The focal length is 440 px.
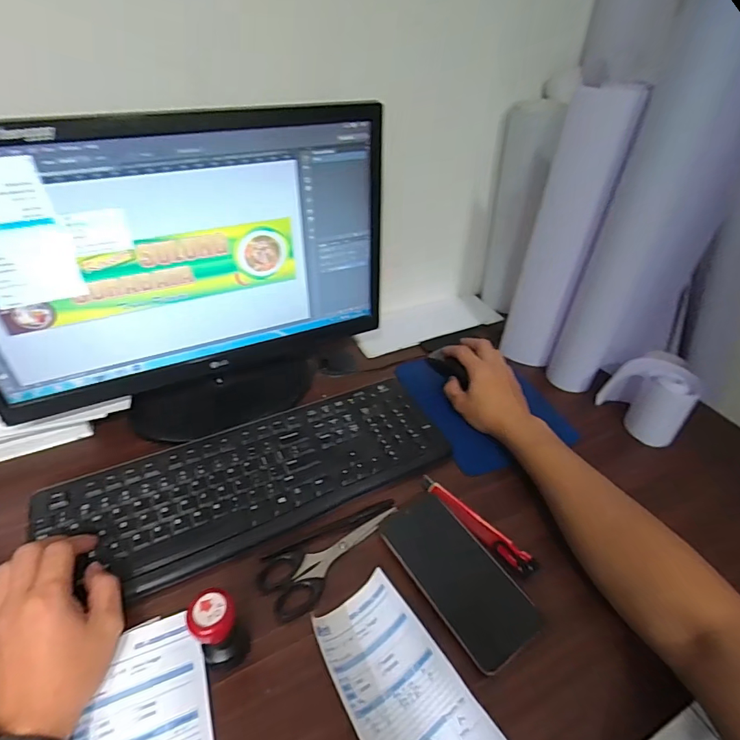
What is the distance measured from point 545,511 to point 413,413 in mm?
189

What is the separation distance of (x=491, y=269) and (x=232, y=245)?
0.48m

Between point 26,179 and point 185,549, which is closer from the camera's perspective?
point 26,179

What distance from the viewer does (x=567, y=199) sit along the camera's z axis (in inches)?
20.41

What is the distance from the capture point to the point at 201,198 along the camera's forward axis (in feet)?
1.39

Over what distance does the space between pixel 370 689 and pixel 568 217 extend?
0.53 meters

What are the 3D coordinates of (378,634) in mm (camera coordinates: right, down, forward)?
(7, 231, 382)

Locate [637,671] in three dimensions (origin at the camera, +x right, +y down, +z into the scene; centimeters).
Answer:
(22.9, 25.8, 37.4)

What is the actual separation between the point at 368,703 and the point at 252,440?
0.947ft

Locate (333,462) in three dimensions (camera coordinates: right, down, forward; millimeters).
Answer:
(-41, 106, 502)

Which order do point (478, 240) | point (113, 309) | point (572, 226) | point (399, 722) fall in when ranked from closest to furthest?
point (399, 722), point (113, 309), point (572, 226), point (478, 240)

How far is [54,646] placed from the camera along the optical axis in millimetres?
315

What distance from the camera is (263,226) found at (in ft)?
1.52

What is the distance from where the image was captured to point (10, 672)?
1.004 feet

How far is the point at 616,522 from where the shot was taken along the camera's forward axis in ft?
1.33

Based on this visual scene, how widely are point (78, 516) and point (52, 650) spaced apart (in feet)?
0.49

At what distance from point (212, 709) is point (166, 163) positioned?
0.46 metres

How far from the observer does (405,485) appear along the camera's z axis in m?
0.50

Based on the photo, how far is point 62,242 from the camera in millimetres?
391

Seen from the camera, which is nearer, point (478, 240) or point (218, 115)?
point (218, 115)

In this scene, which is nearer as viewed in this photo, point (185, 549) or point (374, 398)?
point (185, 549)

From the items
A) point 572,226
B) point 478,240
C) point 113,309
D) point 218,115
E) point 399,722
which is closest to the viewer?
point 399,722

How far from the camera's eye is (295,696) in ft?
1.14
